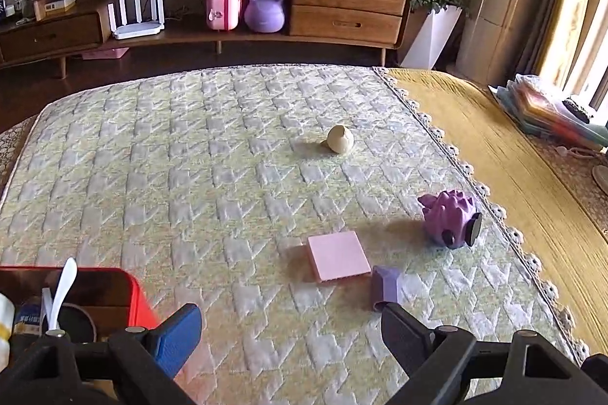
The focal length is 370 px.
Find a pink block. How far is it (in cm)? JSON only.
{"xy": [338, 255], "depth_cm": 28.7}
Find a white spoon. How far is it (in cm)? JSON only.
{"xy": [70, 270], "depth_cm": 19.1}
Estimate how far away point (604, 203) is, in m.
0.401
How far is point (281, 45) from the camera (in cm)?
160.5
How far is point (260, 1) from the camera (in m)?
1.346
